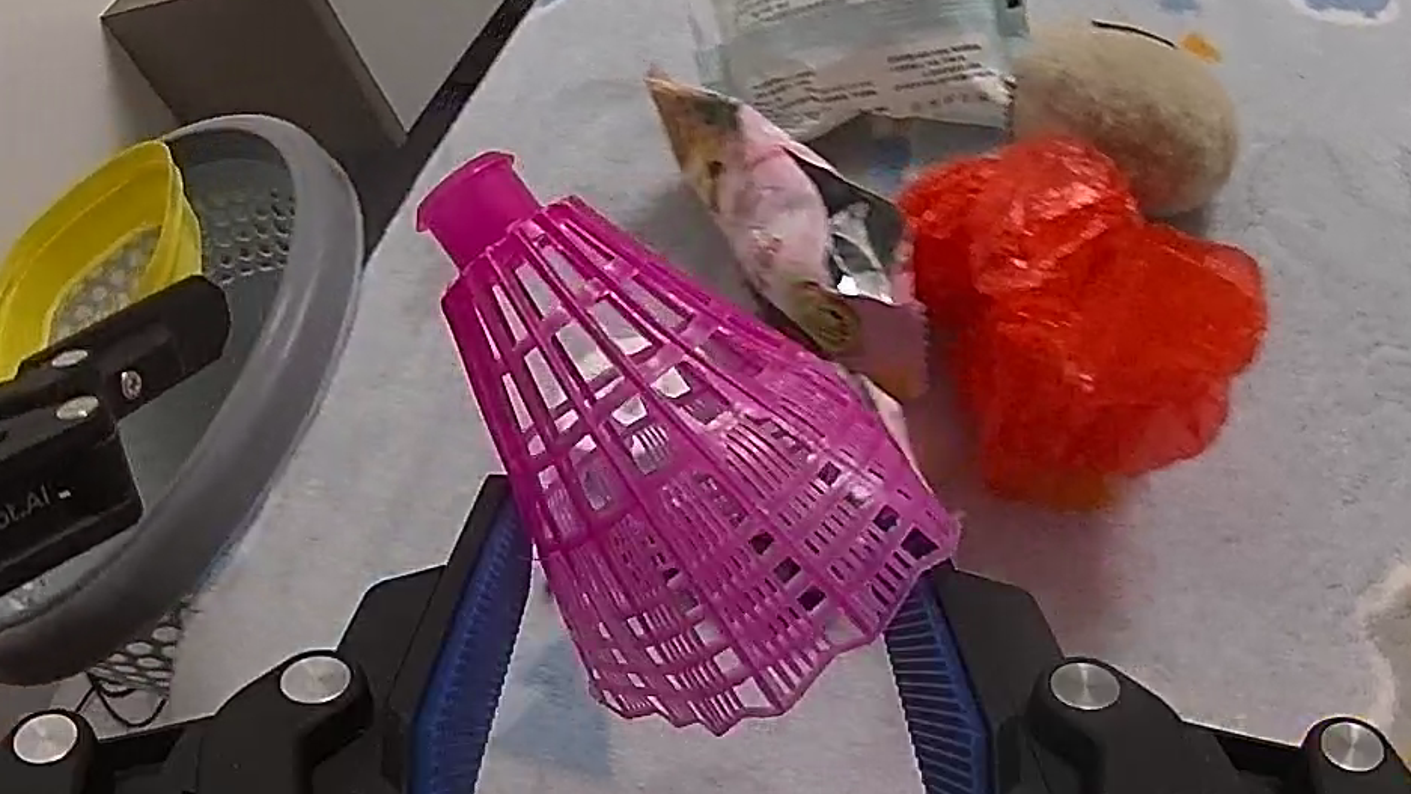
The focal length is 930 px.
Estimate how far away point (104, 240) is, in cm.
20.3
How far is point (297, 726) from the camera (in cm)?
6.8
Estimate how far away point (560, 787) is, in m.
0.190
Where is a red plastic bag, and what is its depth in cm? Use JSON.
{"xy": [1098, 330], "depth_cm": 15.0}
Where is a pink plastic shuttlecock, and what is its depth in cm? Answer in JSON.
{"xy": [722, 506], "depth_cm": 9.7}
